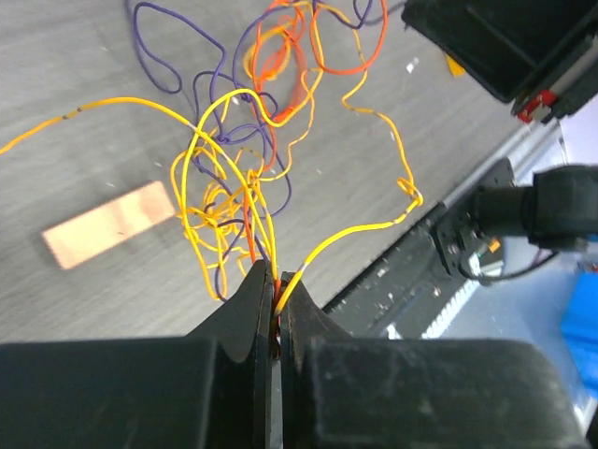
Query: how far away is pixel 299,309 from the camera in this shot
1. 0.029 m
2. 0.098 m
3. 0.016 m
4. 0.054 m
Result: 2
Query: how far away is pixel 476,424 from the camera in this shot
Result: 0.030 m
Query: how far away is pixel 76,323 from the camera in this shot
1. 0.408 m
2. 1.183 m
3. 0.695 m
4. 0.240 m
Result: 4
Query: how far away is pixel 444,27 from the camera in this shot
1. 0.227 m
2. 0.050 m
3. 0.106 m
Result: 1
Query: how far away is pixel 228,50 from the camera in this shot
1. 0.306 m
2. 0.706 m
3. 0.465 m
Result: 1
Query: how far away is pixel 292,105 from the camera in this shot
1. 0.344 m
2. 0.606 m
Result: 1
